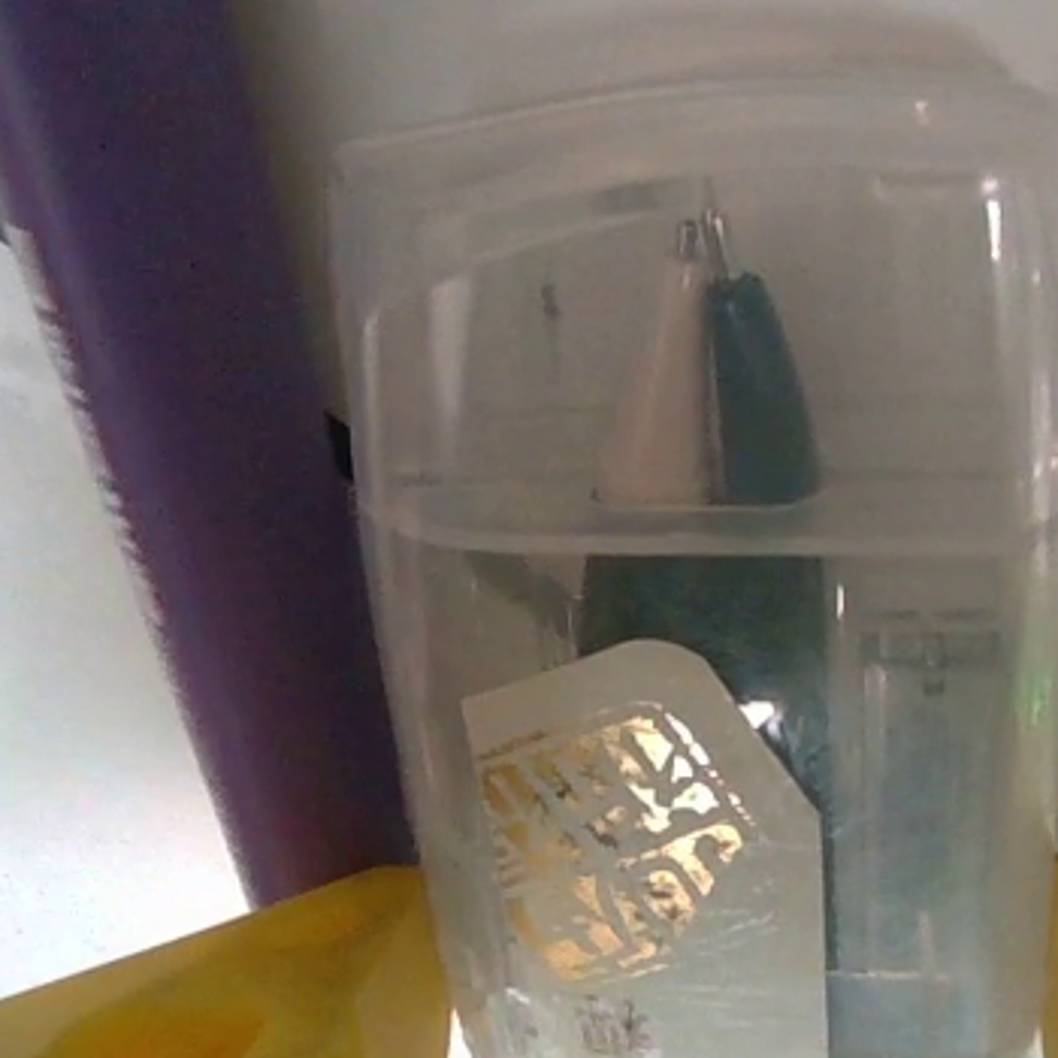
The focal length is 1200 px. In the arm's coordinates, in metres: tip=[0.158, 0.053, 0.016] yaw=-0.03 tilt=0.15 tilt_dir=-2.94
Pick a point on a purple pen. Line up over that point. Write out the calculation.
Purple pen: pixel (110, 294)
Going straight down, the gripper lands at: (736, 927)
Gap right in the image ≈ -0.036 m
Gap up in the image ≈ 0.052 m
Image right, in the arm's axes = (cos(yaw), sin(yaw)) = (cos(-0.03), sin(-0.03)) = (1.000, -0.030)
Image up, in the arm's axes = (-sin(yaw), cos(yaw)) = (0.030, 1.000)
Move = gap right × image right + gap up × image up = -0.036 × (1.000, -0.030) + 0.052 × (0.030, 1.000) = (-0.034, 0.053) m
Goal = tip + move = (0.158, 0.053) + (-0.034, 0.053) = (0.124, 0.106) m
Distance to move = √((-0.034)² + 0.053²) = 0.063 m
Lined up already (within 0.02 m)? 0.063 ≥ 0.02, so no
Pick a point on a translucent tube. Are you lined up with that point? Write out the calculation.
Translucent tube: pixel (711, 509)
Going straight down, the gripper lands at: (736, 927)
Gap right in the image ≈ 0.000 m
Gap up in the image ≈ 0.040 m
Image right, in the arm's axes = (cos(yaw), sin(yaw)) = (cos(-0.03), sin(-0.03)) = (1.000, -0.030)
Image up, in the arm's axes = (-sin(yaw), cos(yaw)) = (0.030, 1.000)
Move = gap right × image right + gap up × image up = 0.000 × (1.000, -0.030) + 0.040 × (0.030, 1.000) = (0.001, 0.040) m
Goal = tip + move = (0.158, 0.053) + (0.001, 0.040) = (0.159, 0.093) m
Distance to move = √(0.001² + 0.040²) = 0.040 m
Lined up (within 0.02 m)? 0.040 ≥ 0.02, so no
